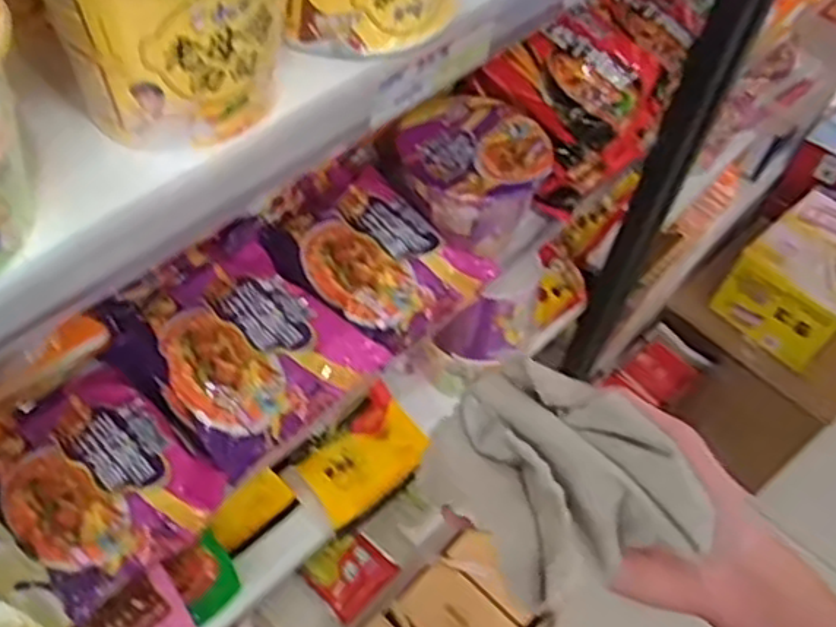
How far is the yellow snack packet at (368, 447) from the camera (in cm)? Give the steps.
Opposite edges: (320, 505), (411, 416)
True size ≈ 14.7 cm
Size in pixels = sqrt((411 - 320)^2 + (505 - 416)^2) = 127 px
Focal length ≈ 830 px
Distance from the camera = focal length * true size / size in pixels = 830 * 14.7 / 127 = 96.1 cm
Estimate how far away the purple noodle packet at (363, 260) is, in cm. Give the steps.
Opposite edges: (303, 206), (447, 320)
True size ≈ 15.6 cm
Size in pixels = sqrt((447 - 303)^2 + (320 - 206)^2) = 184 px
Distance from the camera = focal length * true size / size in pixels = 830 * 15.6 / 184 = 70.4 cm
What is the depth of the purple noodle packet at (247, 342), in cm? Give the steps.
Opposite edges: (162, 288), (307, 432)
True size ≈ 16.1 cm
Size in pixels = sqrt((307 - 162)^2 + (432 - 288)^2) = 204 px
Distance from the camera = focal length * true size / size in pixels = 830 * 16.1 / 204 = 65.5 cm
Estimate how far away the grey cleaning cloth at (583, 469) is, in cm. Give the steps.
Opposite edges: (512, 358), (690, 557)
True size ≈ 13.8 cm
Size in pixels = sqrt((690 - 512)^2 + (557 - 358)^2) = 267 px
Distance from the camera = focal length * true size / size in pixels = 830 * 13.8 / 267 = 42.9 cm
